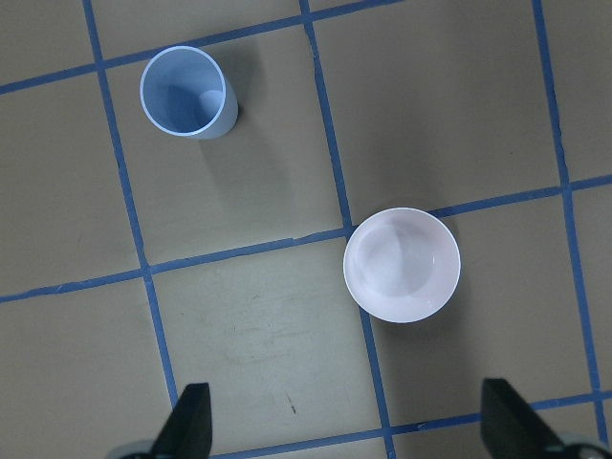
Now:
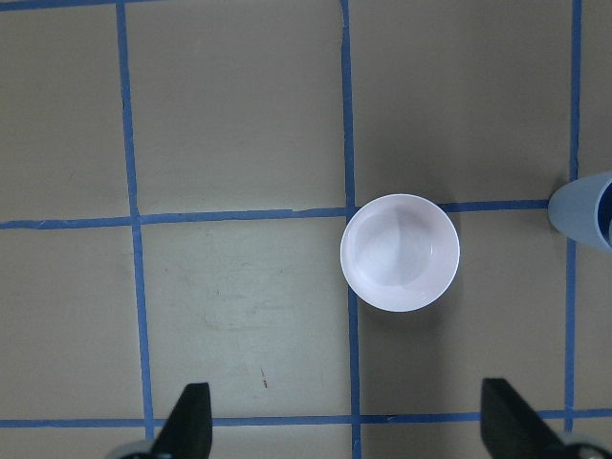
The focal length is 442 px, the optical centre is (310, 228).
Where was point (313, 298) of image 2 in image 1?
[326, 320]
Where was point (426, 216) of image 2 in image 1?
[422, 226]
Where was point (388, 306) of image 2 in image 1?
[399, 318]
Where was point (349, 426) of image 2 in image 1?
[381, 439]
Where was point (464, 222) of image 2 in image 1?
[460, 223]
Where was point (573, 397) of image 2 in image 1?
[598, 379]
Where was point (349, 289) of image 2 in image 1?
[358, 306]
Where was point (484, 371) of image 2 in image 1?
[505, 367]
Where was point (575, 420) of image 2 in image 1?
[604, 401]
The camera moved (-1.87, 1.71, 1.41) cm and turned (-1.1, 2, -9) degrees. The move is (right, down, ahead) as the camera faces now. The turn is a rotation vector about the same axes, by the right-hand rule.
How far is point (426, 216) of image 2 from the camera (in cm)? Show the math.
In image 1: (422, 226)
Lens distortion: small
Without the rotation = (422, 226) rotated by (1.1, -2, 9) degrees = (405, 234)
Parallax in x = 405 - 426 = -21 px
Pixels from centre = 405 - 310 = 95 px
Depth = (focal length · move right - pixels from centre · move ahead) / parallax = (442 · (-1.87) - 95 · 1.41) / (-21) = (-826.54 - 133.95) / (-21) = -960.49 / (-21) = 45.7 cm
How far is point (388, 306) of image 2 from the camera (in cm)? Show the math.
In image 1: (399, 318)
Lens distortion: small
Without the rotation = (399, 318) rotated by (1.1, -2, 9) degrees = (368, 320)
Parallax in x = 368 - 388 = -20 px
Pixels from centre = 368 - 310 = 58 px
Depth = (focal length · move right - pixels from centre · move ahead) / parallax = (442 · (-1.87) - 58 · 1.41) / (-20) = (-826.54 - 81.78) / (-20) = -908.32 / (-20) = 45.4 cm
